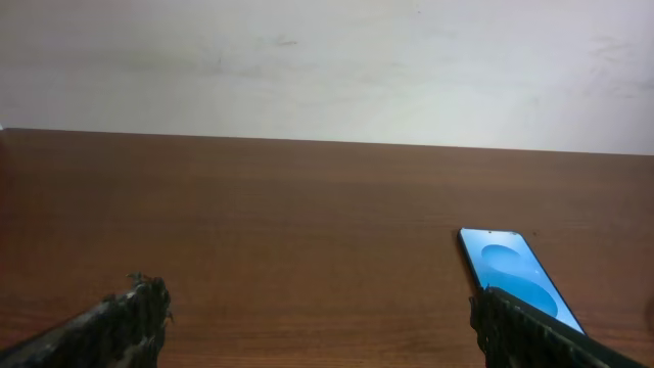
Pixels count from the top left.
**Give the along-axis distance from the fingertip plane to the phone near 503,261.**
About 21.2 cm.

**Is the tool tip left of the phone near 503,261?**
yes

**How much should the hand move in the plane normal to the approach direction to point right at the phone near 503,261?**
18.9 cm right / 15.8 cm down.

